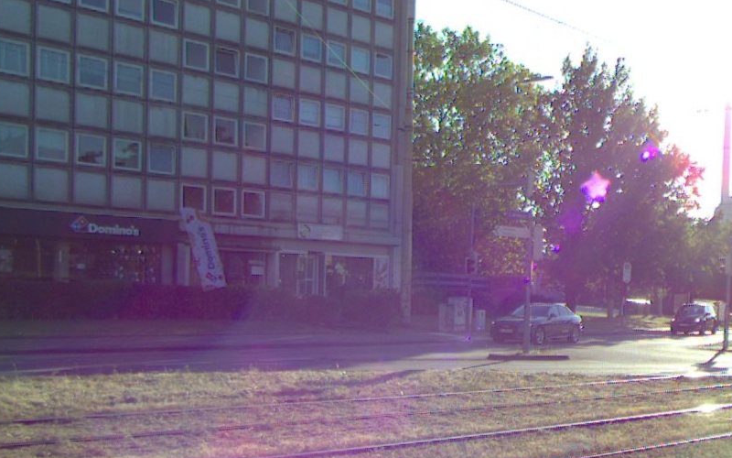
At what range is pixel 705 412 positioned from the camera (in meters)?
10.6

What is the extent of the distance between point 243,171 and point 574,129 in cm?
2189

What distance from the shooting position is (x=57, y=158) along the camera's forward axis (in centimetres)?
3675

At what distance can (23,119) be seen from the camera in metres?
36.1

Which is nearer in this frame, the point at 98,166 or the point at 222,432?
the point at 222,432

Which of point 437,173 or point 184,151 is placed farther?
point 437,173

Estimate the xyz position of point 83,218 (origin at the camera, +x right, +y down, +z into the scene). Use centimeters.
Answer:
(-1076, -30, 3699)

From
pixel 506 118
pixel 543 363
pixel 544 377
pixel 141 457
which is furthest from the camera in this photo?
pixel 506 118

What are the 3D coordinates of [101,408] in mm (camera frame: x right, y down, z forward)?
(-2844, 1889, 10200)

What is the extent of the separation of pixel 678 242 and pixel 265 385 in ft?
158

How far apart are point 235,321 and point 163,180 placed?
1187 centimetres

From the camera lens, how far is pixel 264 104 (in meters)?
42.4

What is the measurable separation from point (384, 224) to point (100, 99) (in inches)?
595

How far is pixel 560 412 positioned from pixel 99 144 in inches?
1208

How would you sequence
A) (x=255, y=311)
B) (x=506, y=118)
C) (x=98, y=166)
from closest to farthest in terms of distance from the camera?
(x=255, y=311)
(x=98, y=166)
(x=506, y=118)

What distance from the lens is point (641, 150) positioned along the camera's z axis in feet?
193

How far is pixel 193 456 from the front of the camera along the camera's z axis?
295 inches

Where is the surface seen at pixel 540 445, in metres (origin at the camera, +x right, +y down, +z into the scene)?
(1.63, 1.95, 8.20)

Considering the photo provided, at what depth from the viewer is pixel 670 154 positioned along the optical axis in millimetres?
56503

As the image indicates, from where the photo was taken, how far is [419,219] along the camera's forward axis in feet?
191

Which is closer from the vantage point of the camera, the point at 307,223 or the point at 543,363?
the point at 543,363

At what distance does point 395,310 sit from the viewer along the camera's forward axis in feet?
122

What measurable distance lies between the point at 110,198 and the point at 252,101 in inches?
310
